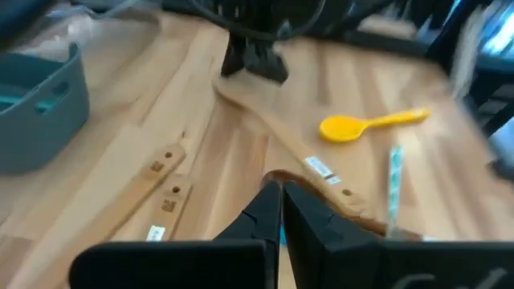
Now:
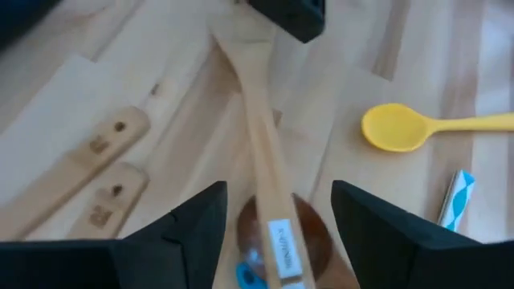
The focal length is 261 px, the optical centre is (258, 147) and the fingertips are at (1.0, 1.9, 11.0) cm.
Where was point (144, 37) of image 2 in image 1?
[169, 108]
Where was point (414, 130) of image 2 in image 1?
[355, 126]
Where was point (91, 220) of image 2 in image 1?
[164, 208]
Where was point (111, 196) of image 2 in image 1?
[172, 193]
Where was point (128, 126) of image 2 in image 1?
[173, 154]
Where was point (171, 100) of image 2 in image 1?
[195, 139]
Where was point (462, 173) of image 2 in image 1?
[393, 146]
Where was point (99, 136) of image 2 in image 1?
[157, 161]
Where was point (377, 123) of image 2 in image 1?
[330, 126]
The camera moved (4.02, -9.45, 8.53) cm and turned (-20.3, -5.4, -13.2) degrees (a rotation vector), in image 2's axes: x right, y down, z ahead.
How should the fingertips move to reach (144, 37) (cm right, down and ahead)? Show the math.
In image 1: (169, 108)
Lens distortion: small
Without the rotation = (169, 108) rotated by (20.3, 5.4, 13.2) degrees = (209, -13)
Disparity in x = 209 - 144 = 65 px
Pixels from centre = 209 - 258 = -49 px
Depth = (focal length * move right - pixels from centre * move ahead) / disparity = (261 * 4.02 - (-49) * 8.53) / 65 = (1049.22 - (-417.97)) / 65 = 1467.19 / 65 = 22.6 cm
Right of the camera = (x - centre x) * depth / focal length = (144 - 258) * 22.6 / 261 = -9.9 cm
Down from the camera = (y - centre y) * depth / focal length = (37 - 147) * 22.6 / 261 = -9.5 cm
From the fingertips = (right, down, depth) - fingertips = (-9.9, -9.5, 22.6) - (1.0, 1.9, 11.0) = (-10.9, -11.4, 11.6) cm
Between the fingers? no
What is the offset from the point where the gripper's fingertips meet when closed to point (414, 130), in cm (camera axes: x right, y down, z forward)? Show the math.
In image 1: (355, 126)
Lens distortion: small
Without the rotation = (355, 126) rotated by (20.3, 5.4, 13.2) degrees = (408, 54)
Disparity in y = 54 - 130 = -76 px
Pixels from centre = 54 - 147 = -93 px
Depth = (focal length * move down - pixels from centre * move ahead) / disparity = (261 * (-9.45) - (-93) * 8.53) / (-76) = (-2466.45 - (-793.29)) / (-76) = -1673.16 / (-76) = 22.0 cm
Right of the camera = (x - centre x) * depth / focal length = (414 - 258) * 22.0 / 261 = 13.1 cm
Down from the camera = (y - centre y) * depth / focal length = (130 - 147) * 22.0 / 261 = -1.4 cm
From the fingertips = (right, down, depth) - fingertips = (13.1, -1.4, 22.0) - (1.0, 1.9, 11.0) = (12.1, -3.3, 11.0) cm
Between the fingers? no
